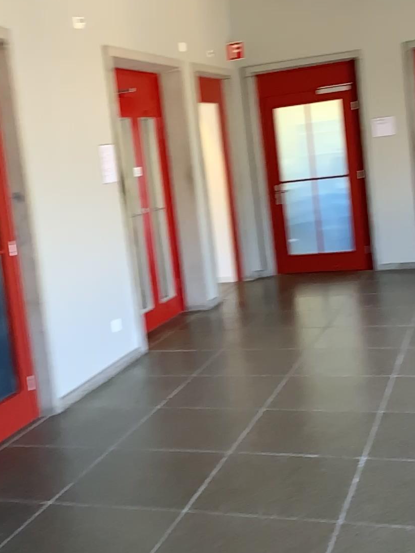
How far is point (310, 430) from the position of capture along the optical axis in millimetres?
4409

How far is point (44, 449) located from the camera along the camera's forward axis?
4.53 meters

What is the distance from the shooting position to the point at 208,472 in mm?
4001

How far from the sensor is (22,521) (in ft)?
12.0

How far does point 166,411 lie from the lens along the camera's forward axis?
4965 mm

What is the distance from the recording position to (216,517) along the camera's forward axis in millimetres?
3519

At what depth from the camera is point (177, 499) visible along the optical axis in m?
3.74
